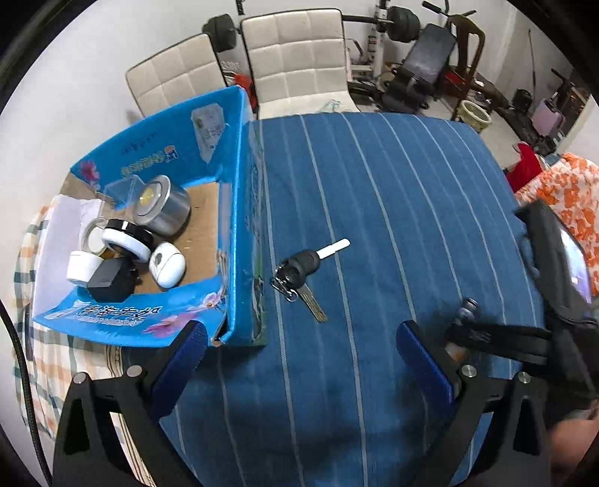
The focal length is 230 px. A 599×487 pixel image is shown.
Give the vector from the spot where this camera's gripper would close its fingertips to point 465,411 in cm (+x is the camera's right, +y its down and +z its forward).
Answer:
(4.9, 1.2, -8.8)

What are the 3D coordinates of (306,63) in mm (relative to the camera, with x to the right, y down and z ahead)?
(23, -742, 663)

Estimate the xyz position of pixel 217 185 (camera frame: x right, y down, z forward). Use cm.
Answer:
(-10.7, -8.7, 27.0)

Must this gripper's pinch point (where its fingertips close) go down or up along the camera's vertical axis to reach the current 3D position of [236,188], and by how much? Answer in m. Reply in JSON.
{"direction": "up", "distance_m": 0.079}

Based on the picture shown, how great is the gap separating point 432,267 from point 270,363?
0.199 metres

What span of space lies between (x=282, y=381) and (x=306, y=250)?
0.137 metres

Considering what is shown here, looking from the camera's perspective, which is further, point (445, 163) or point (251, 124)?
point (445, 163)

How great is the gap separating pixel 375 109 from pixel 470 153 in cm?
135.4

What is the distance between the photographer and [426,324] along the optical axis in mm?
202

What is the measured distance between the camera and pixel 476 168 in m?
0.266

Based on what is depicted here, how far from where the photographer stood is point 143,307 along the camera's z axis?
19.9cm

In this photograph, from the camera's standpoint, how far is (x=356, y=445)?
164 mm

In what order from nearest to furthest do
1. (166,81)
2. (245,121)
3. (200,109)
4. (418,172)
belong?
(245,121) < (200,109) < (418,172) < (166,81)

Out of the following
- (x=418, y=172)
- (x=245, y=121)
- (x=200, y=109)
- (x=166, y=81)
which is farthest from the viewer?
(x=166, y=81)

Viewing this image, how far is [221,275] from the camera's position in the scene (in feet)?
0.740

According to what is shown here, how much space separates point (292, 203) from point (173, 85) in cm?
84.5

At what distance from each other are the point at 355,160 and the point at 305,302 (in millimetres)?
193

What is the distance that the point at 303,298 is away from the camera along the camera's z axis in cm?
22.3

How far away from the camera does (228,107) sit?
8.06 inches

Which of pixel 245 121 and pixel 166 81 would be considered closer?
pixel 245 121

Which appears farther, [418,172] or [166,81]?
[166,81]

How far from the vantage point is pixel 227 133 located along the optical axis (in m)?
0.227

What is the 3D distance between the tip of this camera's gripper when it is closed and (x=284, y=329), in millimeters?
93

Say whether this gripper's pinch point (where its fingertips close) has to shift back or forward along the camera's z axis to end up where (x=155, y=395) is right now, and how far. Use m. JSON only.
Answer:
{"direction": "back", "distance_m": 0.075}

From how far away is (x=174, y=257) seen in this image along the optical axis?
8.70 inches

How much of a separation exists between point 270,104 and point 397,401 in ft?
3.259

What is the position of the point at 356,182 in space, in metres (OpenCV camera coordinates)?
(0.068, -0.088, 0.267)
